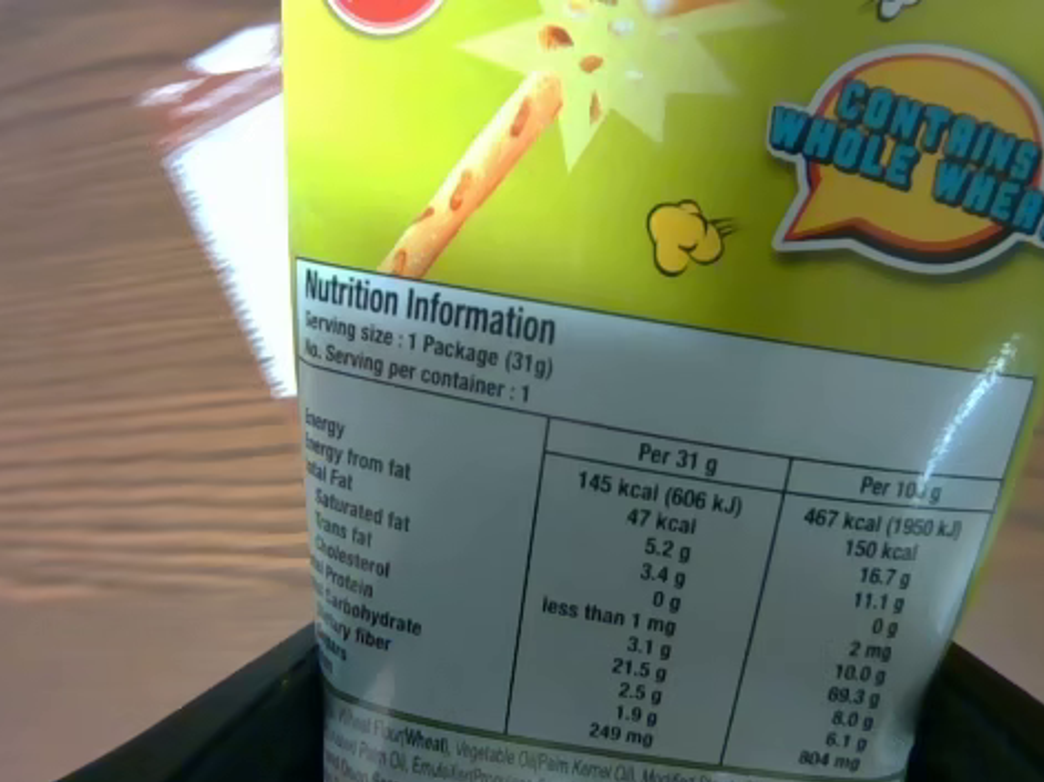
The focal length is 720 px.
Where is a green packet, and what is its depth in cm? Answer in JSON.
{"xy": [699, 229], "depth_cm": 6.4}
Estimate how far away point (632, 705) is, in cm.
7.5
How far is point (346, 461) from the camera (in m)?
0.072
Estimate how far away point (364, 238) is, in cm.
6.7
